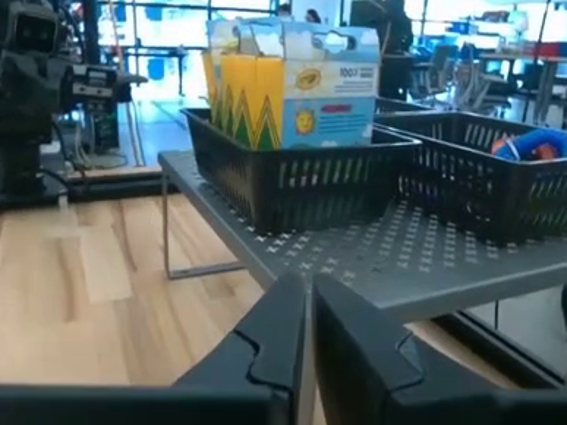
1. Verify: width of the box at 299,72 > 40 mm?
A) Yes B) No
A) Yes
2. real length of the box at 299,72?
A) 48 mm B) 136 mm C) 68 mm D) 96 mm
D) 96 mm
